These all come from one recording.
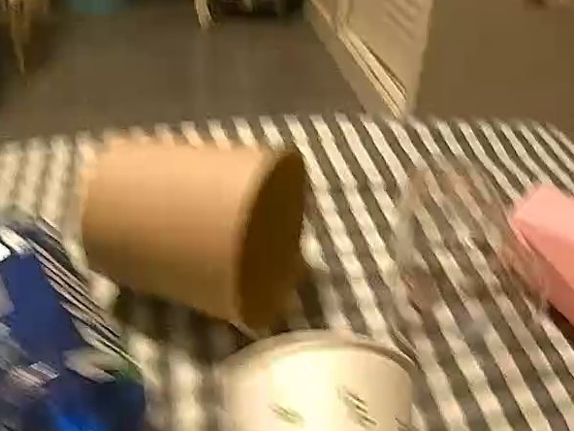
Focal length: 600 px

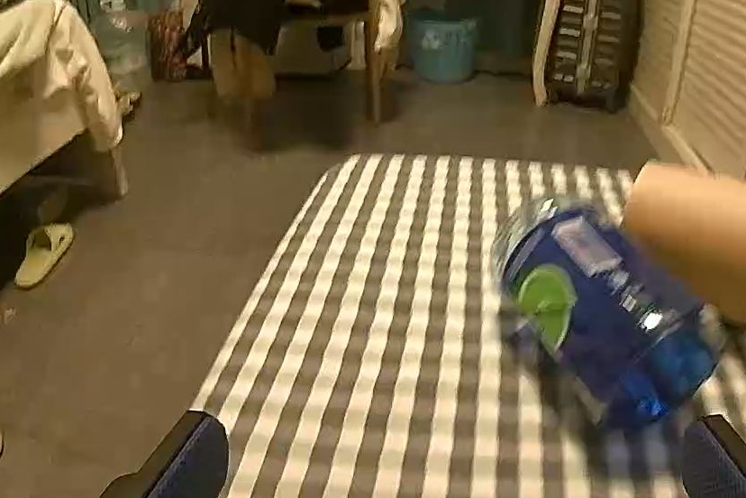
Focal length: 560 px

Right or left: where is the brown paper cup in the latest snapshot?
Right.
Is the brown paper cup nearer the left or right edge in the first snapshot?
Left.
